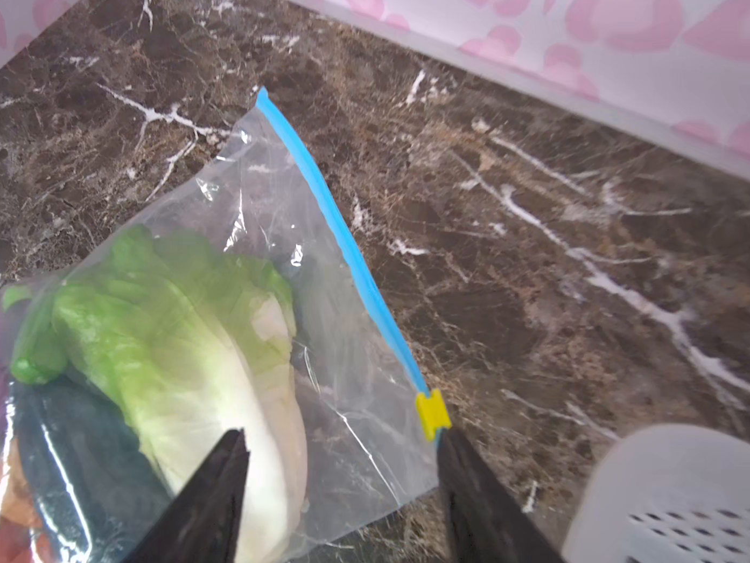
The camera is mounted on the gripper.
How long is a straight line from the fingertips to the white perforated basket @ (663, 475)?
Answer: 12.2 centimetres.
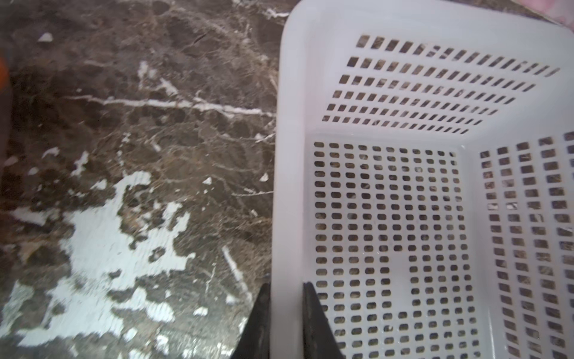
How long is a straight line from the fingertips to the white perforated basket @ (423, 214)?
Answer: 19.2 centimetres.
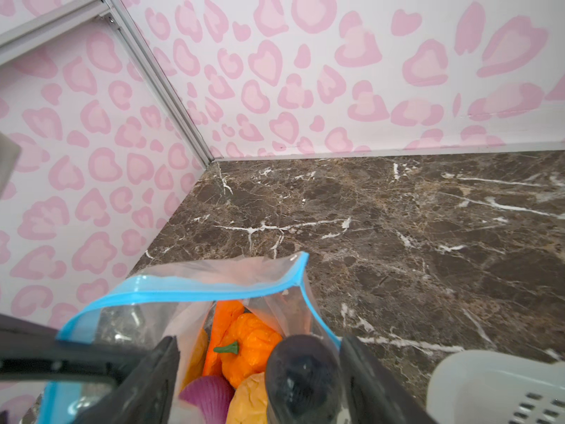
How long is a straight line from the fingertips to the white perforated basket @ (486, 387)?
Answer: 17.0 centimetres.
